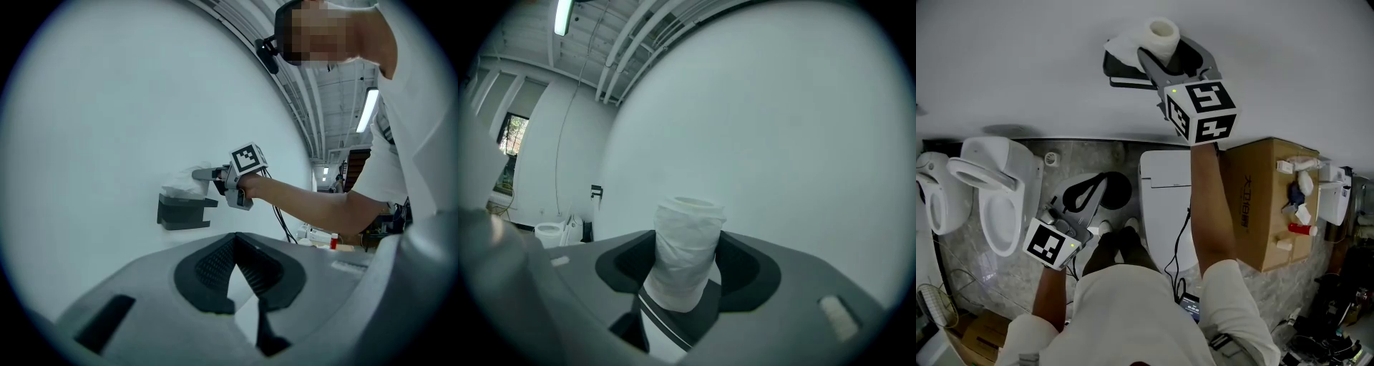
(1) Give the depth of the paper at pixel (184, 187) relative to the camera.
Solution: approximately 0.283 m
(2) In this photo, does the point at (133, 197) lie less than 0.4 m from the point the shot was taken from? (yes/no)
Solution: yes
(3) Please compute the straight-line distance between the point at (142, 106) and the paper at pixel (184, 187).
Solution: approximately 0.297 m
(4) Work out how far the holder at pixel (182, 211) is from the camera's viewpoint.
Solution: approximately 0.329 m
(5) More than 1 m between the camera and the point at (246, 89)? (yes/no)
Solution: no
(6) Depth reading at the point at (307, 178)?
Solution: approximately 2.406 m
